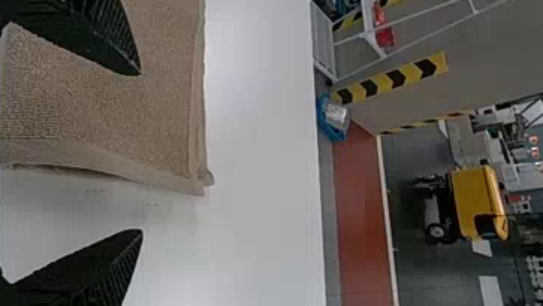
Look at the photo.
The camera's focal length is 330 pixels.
- estimated depth of pixel (522, 205): 458.1 inches
- pixel (407, 242) distance to camera: 124.1 inches
- pixel (299, 233) depth from viewpoint: 16.9 inches
- nearer the camera, pixel (304, 187) or pixel (510, 94): pixel (304, 187)
